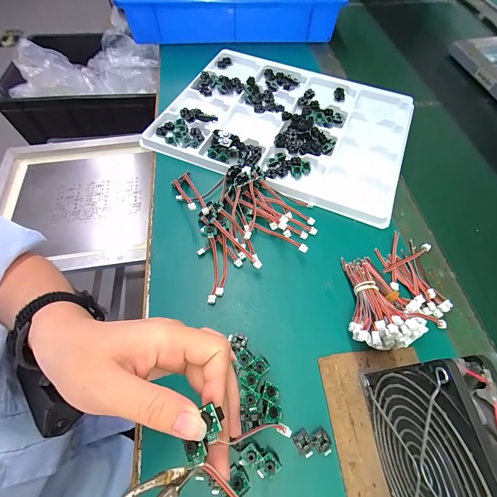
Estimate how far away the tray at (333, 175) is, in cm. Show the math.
Edges: (143, 132), (391, 217)
Physical size ≈ 41.1 cm
Apparent size = √((391 − 143)² + (217 − 132)²) = 262 px
Focal length ≈ 270 px
Distance = focal length × physical size / apparent size = 270 × 41.1 / 262 = 42.4 cm
